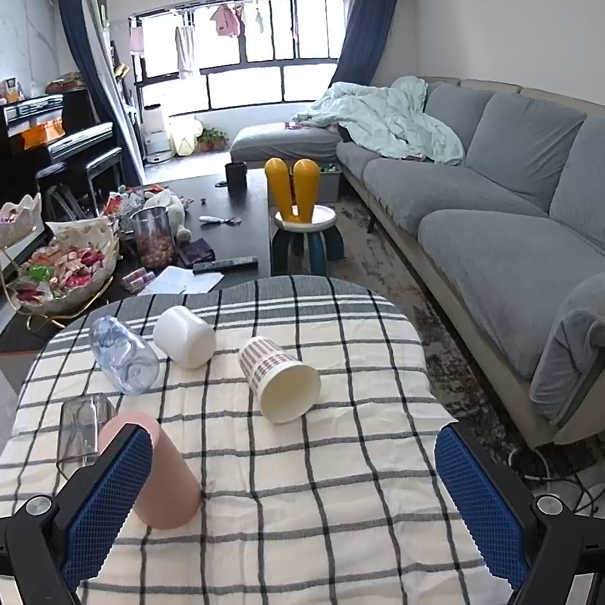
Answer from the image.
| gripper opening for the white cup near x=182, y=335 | 0.08m |
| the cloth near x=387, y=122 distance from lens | 2.02m |
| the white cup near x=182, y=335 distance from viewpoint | 0.45m |
